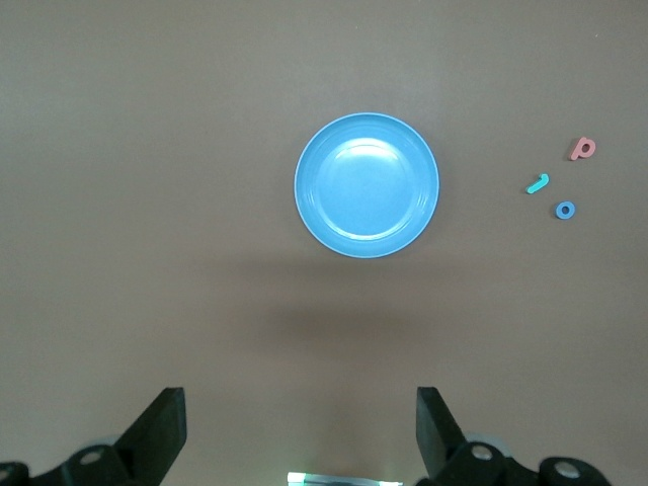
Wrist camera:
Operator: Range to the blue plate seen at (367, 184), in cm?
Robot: About 55.6 centimetres.
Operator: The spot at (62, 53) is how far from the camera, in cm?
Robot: About 55.2 centimetres.
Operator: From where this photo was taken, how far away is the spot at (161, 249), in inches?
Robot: About 23.6 inches.
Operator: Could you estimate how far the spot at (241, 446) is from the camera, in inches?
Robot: About 26.0 inches.
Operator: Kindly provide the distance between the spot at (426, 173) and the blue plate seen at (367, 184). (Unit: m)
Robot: About 0.083 metres.
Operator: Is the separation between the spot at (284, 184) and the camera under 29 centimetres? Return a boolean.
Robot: False
